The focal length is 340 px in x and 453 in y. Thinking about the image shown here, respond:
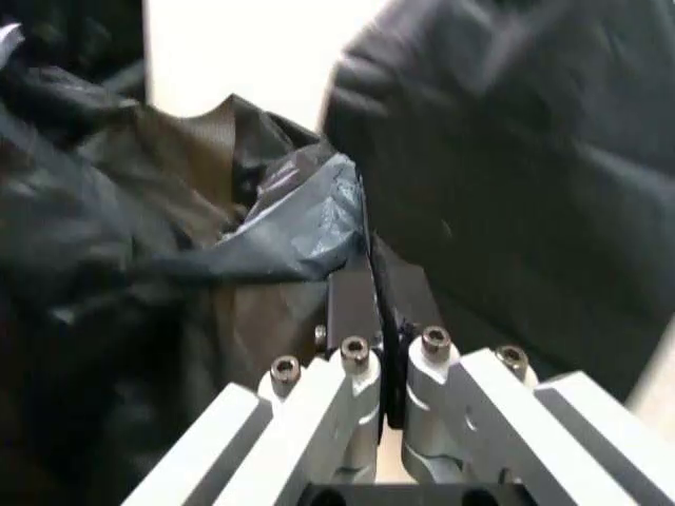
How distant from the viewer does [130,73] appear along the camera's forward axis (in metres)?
0.616
